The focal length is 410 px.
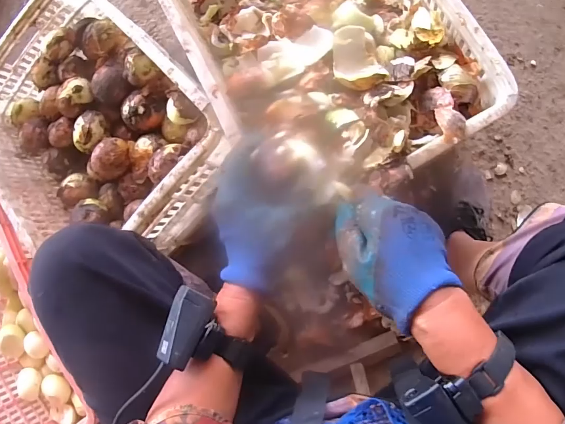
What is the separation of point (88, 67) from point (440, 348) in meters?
0.73

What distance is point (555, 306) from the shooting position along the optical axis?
27.6 cm

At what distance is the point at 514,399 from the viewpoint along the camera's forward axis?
24.7cm

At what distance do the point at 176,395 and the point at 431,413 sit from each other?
223 millimetres

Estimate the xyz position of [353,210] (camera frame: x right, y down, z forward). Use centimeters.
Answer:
(5.9, -0.2, 33.6)

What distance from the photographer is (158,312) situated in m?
0.34

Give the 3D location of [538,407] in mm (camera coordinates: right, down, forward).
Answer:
(202, 148, 242)

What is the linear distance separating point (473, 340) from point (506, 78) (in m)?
0.32

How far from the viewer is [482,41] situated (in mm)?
419

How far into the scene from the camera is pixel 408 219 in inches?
12.54

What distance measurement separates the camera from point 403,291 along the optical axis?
29.6 cm

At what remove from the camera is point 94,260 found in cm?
34.2

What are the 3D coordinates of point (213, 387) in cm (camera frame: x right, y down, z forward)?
(-6.3, 15.4, 33.2)

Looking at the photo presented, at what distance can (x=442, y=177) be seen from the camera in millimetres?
700

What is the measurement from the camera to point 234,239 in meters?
0.38
